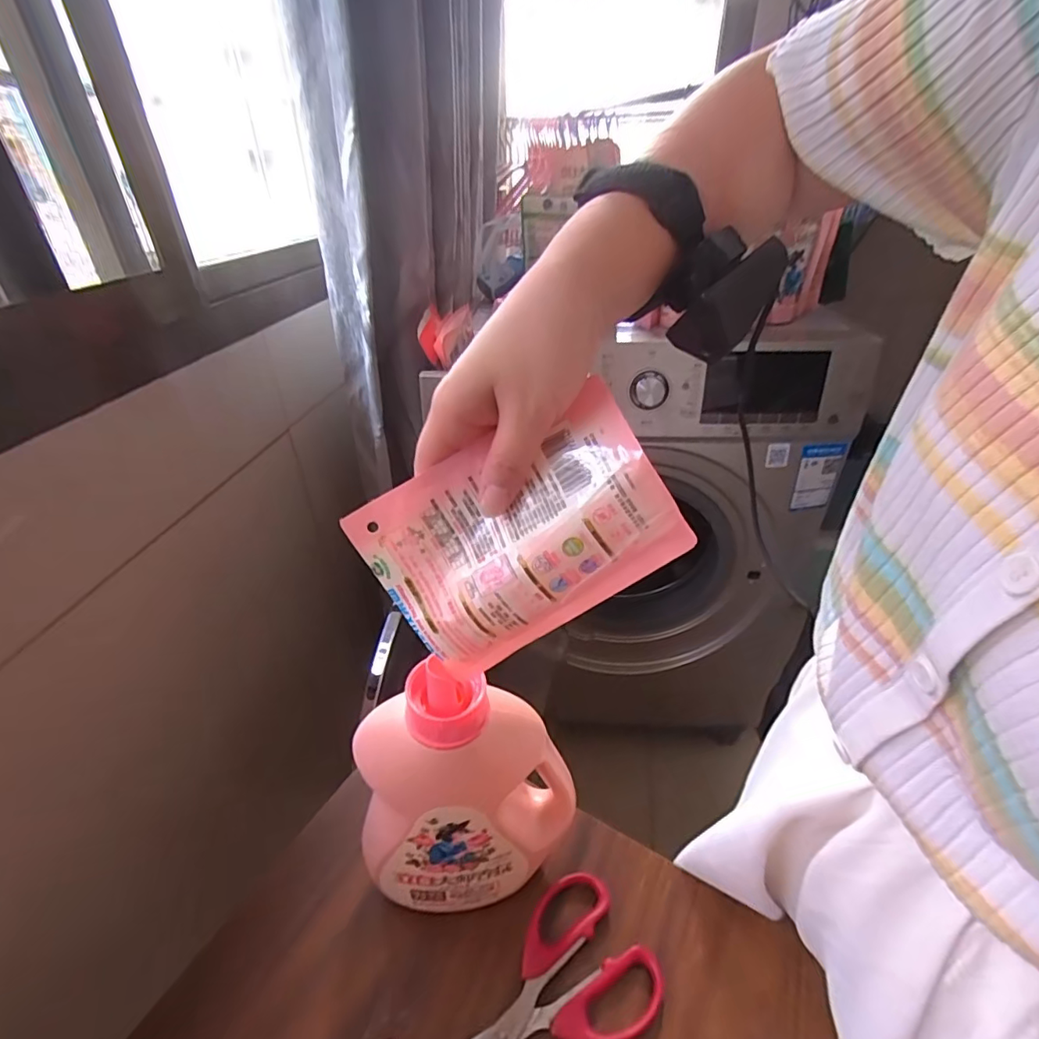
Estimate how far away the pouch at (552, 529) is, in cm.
25.5
